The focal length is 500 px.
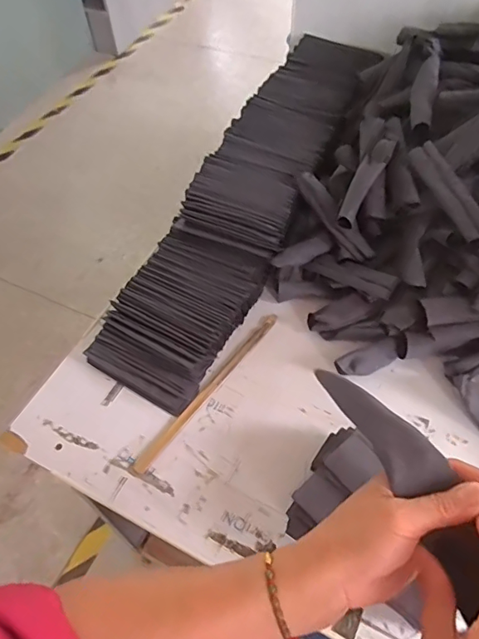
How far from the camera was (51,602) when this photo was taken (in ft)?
1.10

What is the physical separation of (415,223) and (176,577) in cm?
52.0

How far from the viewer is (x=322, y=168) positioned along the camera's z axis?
79.9 cm

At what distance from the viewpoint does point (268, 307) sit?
69.9 centimetres

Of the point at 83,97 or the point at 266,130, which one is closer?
the point at 266,130

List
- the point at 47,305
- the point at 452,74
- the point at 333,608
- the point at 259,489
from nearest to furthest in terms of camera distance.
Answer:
the point at 333,608 → the point at 259,489 → the point at 452,74 → the point at 47,305

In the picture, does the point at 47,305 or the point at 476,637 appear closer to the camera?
the point at 476,637

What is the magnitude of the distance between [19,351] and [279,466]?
1345 mm

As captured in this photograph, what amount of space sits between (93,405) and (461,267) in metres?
0.49

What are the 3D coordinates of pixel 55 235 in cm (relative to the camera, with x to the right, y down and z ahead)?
(-75.0, -34.1, 199.8)

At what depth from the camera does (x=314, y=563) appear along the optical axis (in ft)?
1.08

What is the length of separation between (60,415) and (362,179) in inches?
19.61

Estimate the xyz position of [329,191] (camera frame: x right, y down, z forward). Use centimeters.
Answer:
(12.8, -18.2, 71.2)

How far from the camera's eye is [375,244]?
696 mm

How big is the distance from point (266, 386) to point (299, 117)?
17.99 inches

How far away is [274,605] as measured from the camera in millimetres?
328

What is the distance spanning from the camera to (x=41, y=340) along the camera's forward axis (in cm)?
168.0

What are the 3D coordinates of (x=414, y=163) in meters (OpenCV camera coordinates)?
(0.228, -0.203, 0.653)

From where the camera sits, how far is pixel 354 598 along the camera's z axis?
33.4 cm

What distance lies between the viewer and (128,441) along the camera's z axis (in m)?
0.59

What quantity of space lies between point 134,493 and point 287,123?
60.6 centimetres

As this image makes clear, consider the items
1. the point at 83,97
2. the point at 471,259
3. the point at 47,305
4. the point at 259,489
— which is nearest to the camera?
the point at 259,489
